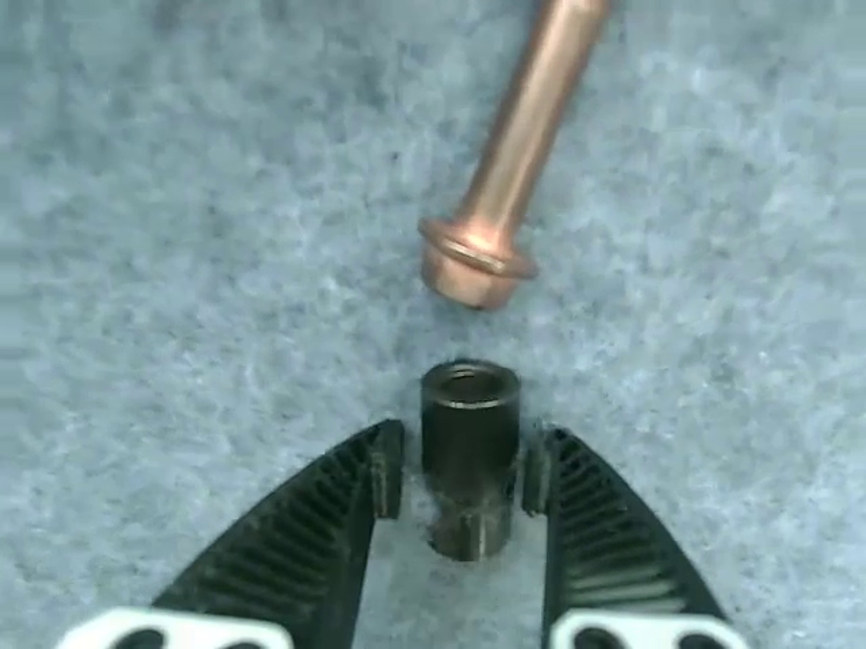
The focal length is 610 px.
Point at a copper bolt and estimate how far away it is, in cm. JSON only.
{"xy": [513, 162], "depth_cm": 9.4}
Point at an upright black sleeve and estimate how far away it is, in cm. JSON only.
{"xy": [470, 453], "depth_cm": 10.9}
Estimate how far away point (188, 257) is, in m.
0.11
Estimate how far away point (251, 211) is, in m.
0.11
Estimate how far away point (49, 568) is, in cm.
14.1
